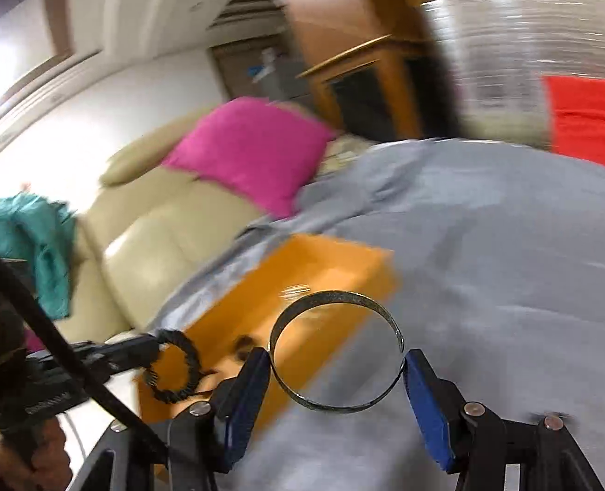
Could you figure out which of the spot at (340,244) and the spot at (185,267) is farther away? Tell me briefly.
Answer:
The farther one is the spot at (185,267).
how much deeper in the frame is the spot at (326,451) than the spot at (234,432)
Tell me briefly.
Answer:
Looks like 12.6 cm.
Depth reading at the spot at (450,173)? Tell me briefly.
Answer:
55.1 cm, roughly.
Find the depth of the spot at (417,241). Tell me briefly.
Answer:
Its depth is about 43.1 cm.
